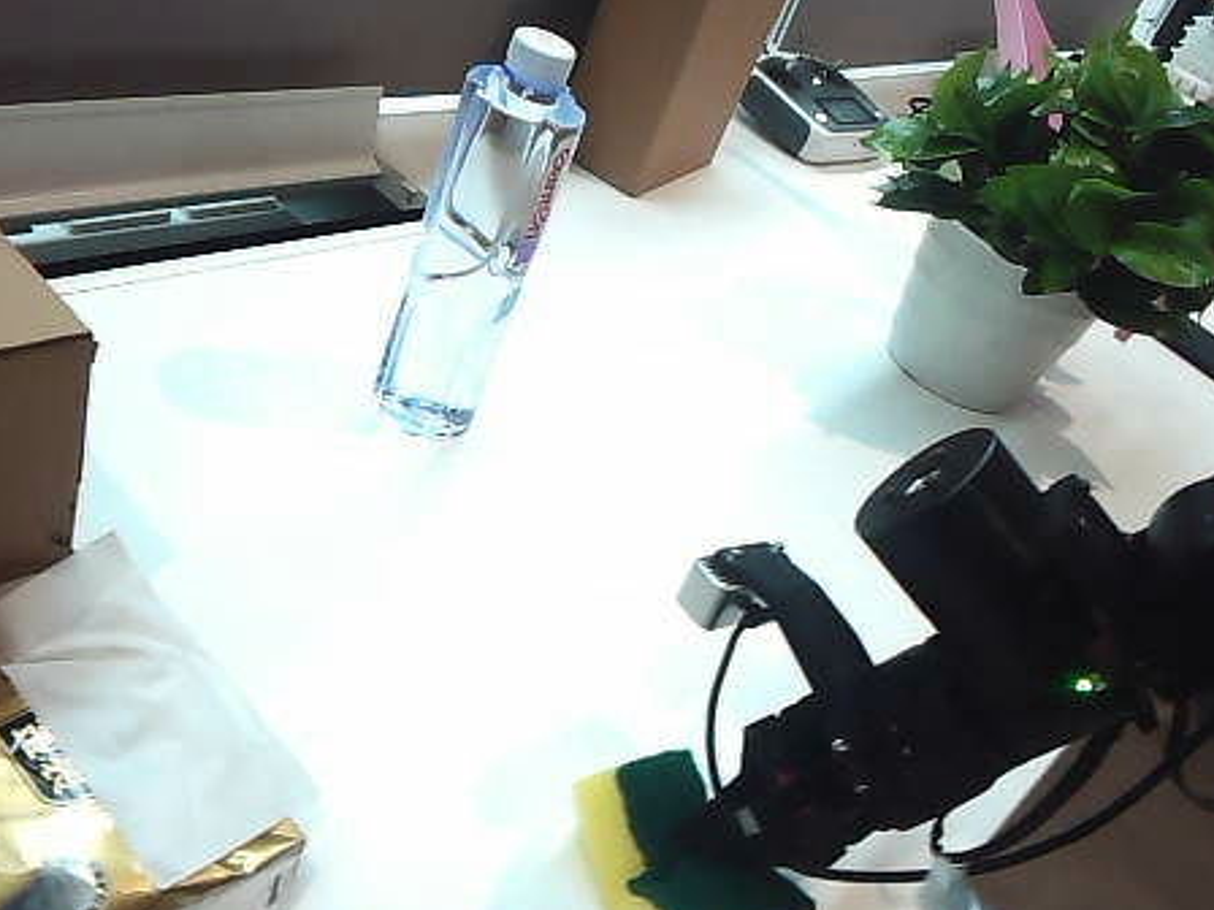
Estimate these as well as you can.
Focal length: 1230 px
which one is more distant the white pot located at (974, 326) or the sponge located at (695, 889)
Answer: white pot
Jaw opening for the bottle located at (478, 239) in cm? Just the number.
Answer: 6.0
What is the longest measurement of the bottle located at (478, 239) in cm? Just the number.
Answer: 23.5
